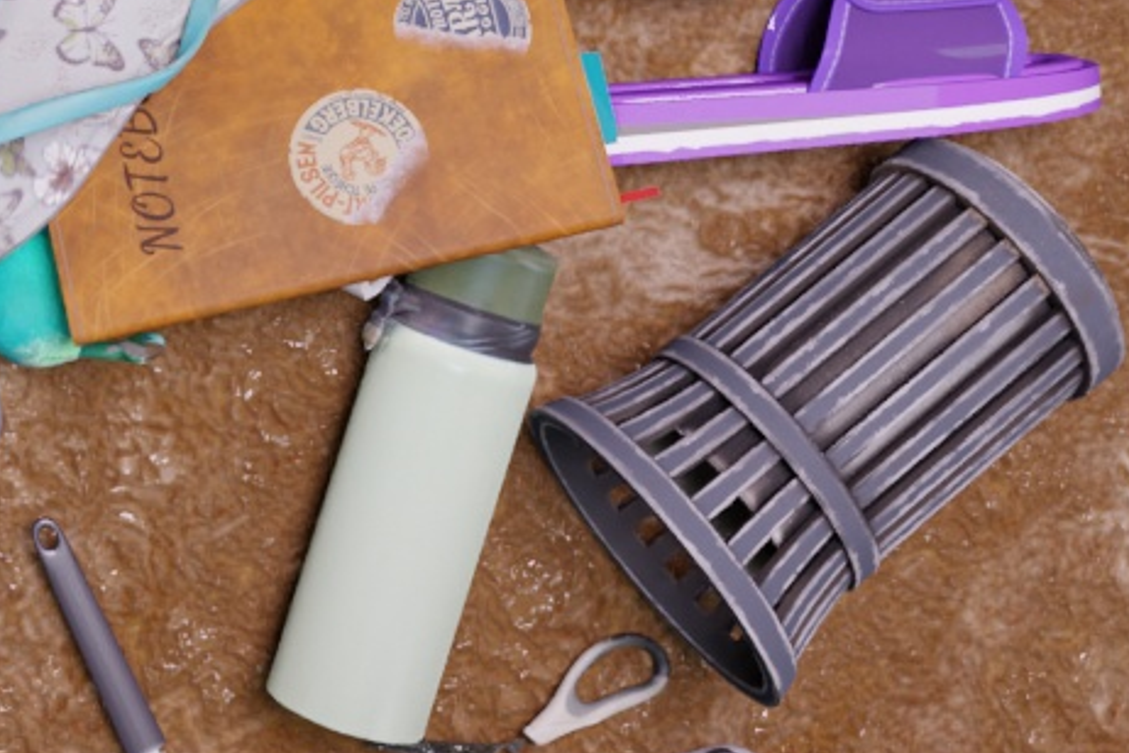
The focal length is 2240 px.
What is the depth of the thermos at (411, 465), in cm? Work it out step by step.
Edge pixels: (477, 257), (345, 736)
True span across the view ≈ 22.6 cm
Span in the image = √((477 − 345)² + (736 − 257)²) = 497 px
Depth = focal length × true span / span in the image = 2240 × 22.6 / 497 = 101.9 cm
